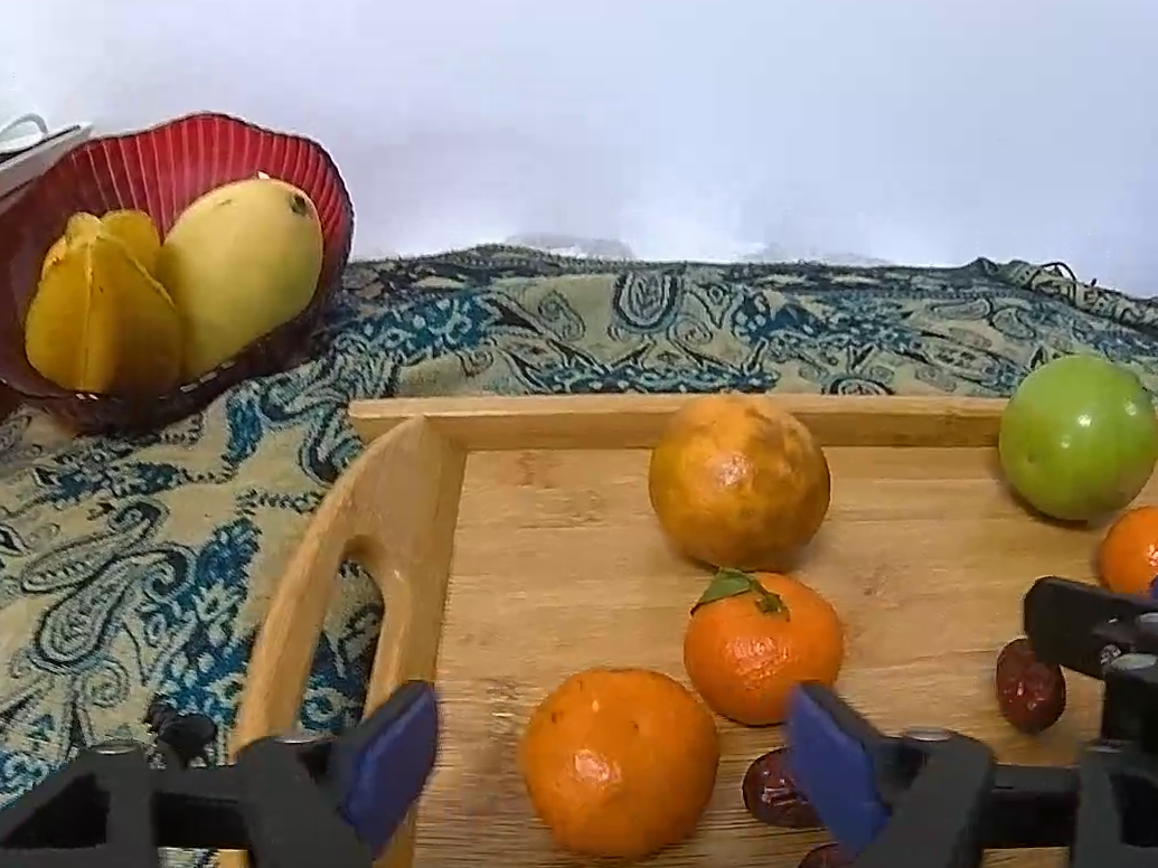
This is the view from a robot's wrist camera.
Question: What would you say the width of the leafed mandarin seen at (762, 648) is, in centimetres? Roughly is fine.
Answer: About 4 centimetres

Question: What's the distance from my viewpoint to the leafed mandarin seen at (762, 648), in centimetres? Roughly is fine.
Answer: About 19 centimetres

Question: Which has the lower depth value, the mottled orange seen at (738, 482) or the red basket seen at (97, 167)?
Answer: The mottled orange

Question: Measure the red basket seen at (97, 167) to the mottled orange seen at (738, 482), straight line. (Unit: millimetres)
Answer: About 441 millimetres

